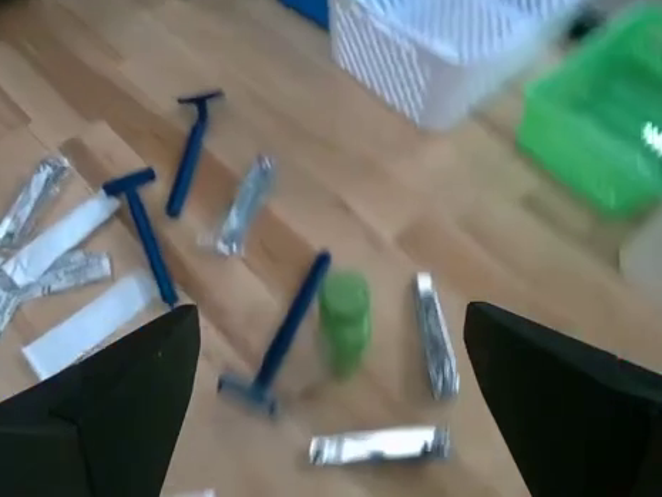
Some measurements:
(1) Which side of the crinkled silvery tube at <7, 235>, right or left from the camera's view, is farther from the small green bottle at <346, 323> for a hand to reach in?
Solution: Left.
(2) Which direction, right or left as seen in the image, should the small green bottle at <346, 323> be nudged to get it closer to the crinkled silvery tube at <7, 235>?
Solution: Left.
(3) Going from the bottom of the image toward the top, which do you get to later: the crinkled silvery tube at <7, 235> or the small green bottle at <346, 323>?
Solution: The crinkled silvery tube.
